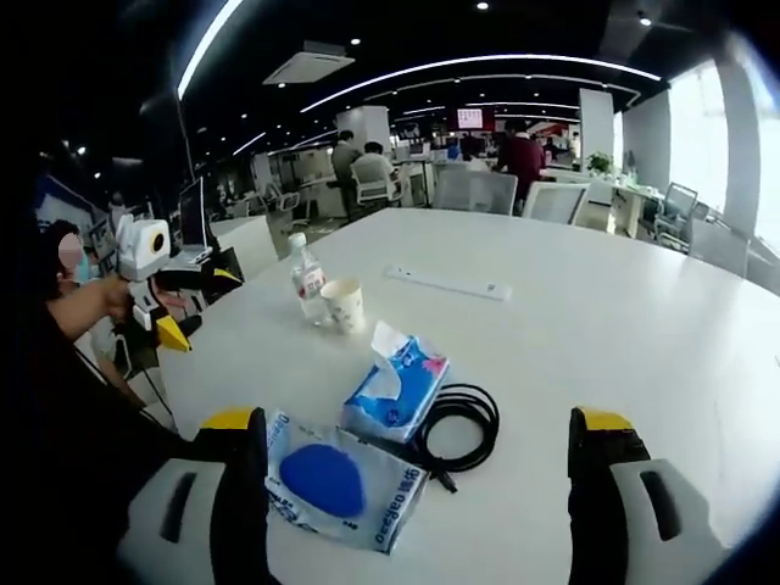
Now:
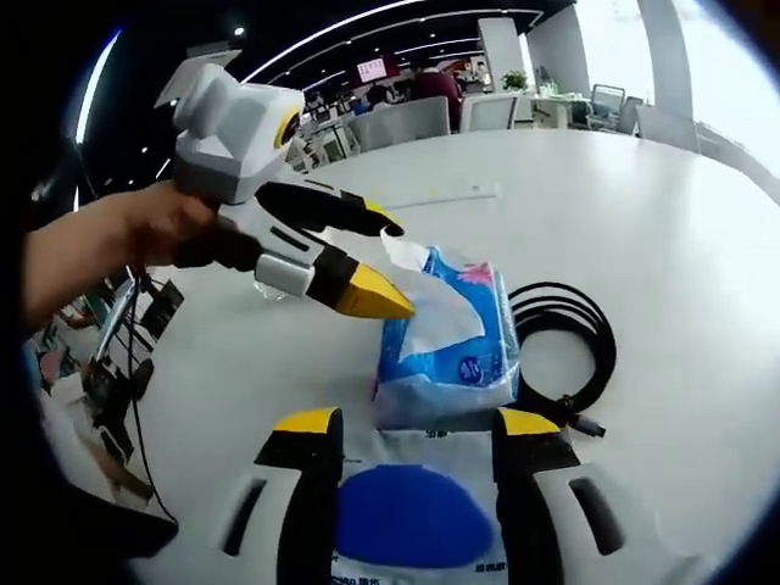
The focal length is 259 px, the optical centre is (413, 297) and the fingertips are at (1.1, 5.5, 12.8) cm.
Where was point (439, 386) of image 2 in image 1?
[368, 416]
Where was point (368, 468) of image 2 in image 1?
[320, 443]
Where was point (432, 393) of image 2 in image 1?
[365, 418]
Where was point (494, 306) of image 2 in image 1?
[425, 389]
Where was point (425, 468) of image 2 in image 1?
[349, 457]
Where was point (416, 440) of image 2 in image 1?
[351, 440]
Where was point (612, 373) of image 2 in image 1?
[488, 456]
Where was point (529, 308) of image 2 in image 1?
[458, 398]
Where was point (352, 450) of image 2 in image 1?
[318, 431]
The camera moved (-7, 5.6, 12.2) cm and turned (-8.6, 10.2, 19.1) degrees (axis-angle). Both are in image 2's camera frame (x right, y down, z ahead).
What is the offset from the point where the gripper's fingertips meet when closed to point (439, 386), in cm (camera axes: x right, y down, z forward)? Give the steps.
Same point in image 1: (368, 416)
Lens distortion: small
Corrected for the turn = (368, 416) rotated by (8.6, -10.2, -19.1) degrees = (358, 390)
Disparity in x = 358 - 439 = -81 px
Pixels from centre = 358 - 413 = -55 px
Depth = (focal length · move right - pixels from centre · move ahead) / disparity = (259 · (-7) - (-55) · 12.2) / (-81) = (-1813 - (-671)) / (-81) = -1142 / (-81) = 14.1 cm
Right of the camera ≈ 1.5 cm
Down from the camera ≈ 5.1 cm
Offset = (right, down, depth) - fingertips = (1.5, 5.1, 14.1) - (1.1, 5.5, 12.8) = (0.4, -0.4, 1.3) cm
If I closed now, would that point be between the fingertips? maybe
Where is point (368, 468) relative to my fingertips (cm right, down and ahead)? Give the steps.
Same point in image 1: (320, 443)
Lens distortion: too large to triangulate
Estimated depth ≈ 14.7 cm
Right of the camera ≈ -3.0 cm
Down from the camera ≈ 11.7 cm
Offset = (right, down, depth) - fingertips = (-3.0, 11.7, 14.7) - (1.1, 5.5, 12.8) = (-4.1, 6.2, 1.9) cm
If I closed now, would that point be between the fingertips? no
